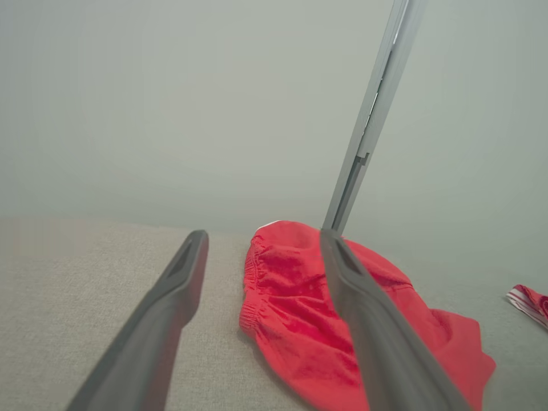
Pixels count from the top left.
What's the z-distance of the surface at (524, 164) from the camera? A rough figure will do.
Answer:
roughly 81 cm
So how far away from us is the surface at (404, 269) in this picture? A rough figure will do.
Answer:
roughly 47 cm
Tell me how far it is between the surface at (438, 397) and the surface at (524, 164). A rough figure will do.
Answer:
roughly 104 cm
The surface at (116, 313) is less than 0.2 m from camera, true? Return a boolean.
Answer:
false
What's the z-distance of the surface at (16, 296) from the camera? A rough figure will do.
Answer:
roughly 25 cm
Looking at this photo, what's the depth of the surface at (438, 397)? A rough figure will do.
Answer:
roughly 5 cm
